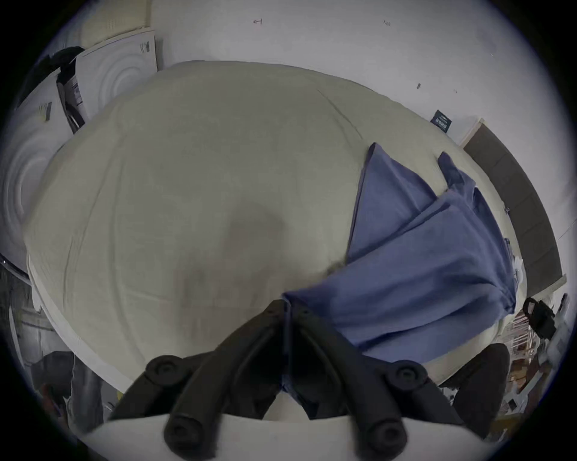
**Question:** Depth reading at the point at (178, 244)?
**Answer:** 12.1 cm

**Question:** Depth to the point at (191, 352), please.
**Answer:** 8.9 cm

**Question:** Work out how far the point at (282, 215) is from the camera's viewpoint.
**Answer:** 15.0 cm

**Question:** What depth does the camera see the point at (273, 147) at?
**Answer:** 18.9 cm

